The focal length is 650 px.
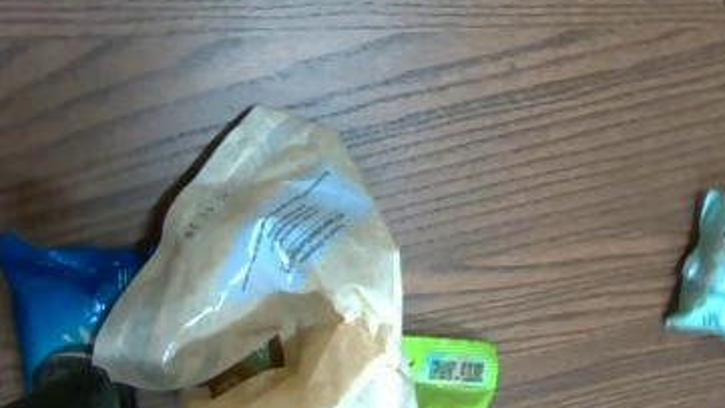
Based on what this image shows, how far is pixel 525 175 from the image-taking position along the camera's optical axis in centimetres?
34.6

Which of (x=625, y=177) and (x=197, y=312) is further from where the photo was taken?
(x=625, y=177)

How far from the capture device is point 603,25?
0.347m

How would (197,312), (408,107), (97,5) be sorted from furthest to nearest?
1. (408,107)
2. (97,5)
3. (197,312)

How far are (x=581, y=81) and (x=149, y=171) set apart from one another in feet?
0.738

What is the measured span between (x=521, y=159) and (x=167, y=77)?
0.179m

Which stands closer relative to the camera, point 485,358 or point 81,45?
point 81,45

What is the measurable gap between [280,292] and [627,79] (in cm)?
23.4

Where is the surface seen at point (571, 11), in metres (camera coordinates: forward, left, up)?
(0.341, -0.114, 0.106)

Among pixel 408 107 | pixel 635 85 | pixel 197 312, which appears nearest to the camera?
pixel 197 312

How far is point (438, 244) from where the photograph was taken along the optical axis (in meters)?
0.338

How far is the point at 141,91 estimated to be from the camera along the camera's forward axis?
295mm

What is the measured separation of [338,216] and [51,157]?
0.125 m

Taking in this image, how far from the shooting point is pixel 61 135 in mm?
289

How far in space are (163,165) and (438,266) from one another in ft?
0.462

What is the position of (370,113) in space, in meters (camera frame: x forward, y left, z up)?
(0.320, -0.005, 0.044)

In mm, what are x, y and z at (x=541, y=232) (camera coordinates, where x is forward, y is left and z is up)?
(351, -99, -15)

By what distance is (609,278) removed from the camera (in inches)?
14.43

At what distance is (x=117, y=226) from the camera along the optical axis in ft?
0.980

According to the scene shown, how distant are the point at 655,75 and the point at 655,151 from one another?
45 mm

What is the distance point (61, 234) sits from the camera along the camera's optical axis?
0.294m

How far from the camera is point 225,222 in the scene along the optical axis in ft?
0.856

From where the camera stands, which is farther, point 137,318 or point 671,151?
point 671,151
